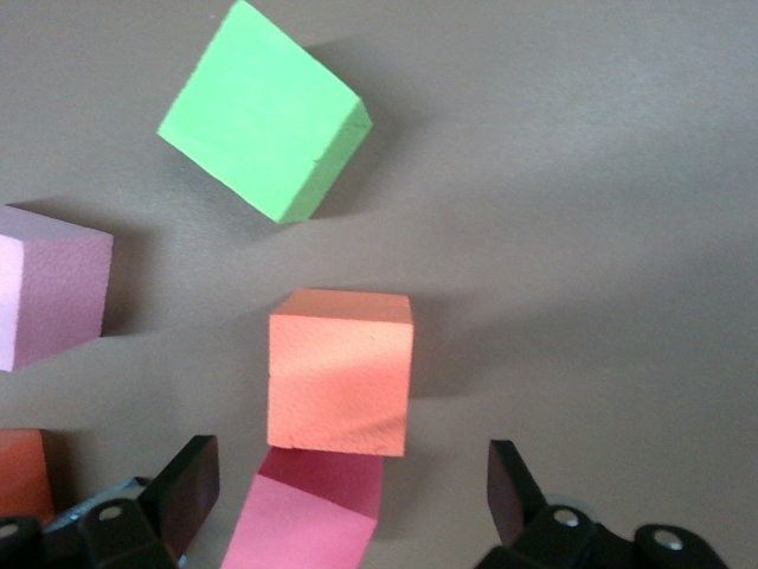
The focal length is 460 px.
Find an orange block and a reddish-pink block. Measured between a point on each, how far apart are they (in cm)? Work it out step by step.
Orange block: pixel (340, 371), depth ~ 19.3 cm
Reddish-pink block: pixel (310, 516), depth ~ 20.8 cm
Gap in the image plane ~ 7.0 cm
Depth gap = 20.8 - 19.3 = 1.5 cm
Total distance = sqrt(gap in the image plane**2 + depth gap**2) = sqrt(7.0**2 + 1.5**2) = 7.2 cm
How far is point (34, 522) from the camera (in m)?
0.101
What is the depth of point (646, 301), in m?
0.243
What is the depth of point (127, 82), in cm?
23.5
